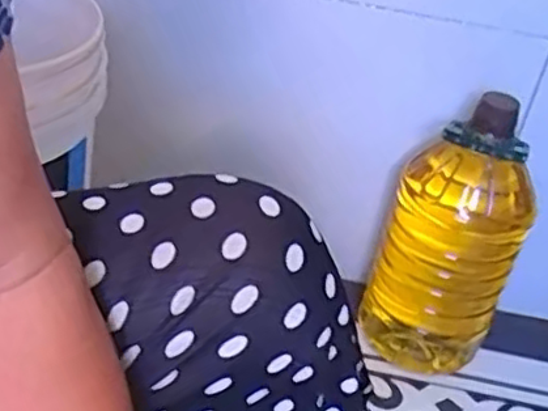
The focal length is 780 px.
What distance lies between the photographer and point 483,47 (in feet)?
2.938

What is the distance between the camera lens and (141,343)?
414mm

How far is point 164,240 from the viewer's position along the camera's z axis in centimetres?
42.0

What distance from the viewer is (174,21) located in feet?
2.999

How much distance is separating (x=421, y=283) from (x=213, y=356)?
1.834ft

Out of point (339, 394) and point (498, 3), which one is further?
point (498, 3)

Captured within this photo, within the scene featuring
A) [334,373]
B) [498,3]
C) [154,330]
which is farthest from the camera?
[498,3]

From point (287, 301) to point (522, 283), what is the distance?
0.869 meters

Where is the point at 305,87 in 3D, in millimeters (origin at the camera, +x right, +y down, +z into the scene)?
(37, -141, 931)

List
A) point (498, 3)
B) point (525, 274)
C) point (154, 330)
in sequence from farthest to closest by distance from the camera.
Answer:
point (525, 274) → point (498, 3) → point (154, 330)

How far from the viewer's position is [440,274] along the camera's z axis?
0.931 meters

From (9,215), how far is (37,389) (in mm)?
79

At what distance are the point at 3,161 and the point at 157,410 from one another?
0.179 m

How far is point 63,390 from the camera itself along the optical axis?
1.153 feet

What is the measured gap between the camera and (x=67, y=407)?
0.351 metres

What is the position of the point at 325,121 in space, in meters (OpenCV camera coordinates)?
(0.061, -0.101, 0.941)

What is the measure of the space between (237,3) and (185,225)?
536 millimetres

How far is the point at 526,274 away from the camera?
1.201 meters

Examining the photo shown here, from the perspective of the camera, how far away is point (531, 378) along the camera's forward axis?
1021 millimetres

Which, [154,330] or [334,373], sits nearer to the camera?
[154,330]

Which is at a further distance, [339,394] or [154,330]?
[339,394]

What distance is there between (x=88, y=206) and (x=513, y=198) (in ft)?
1.856

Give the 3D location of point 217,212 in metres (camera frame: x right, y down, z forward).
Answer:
(-0.031, 0.004, 0.430)
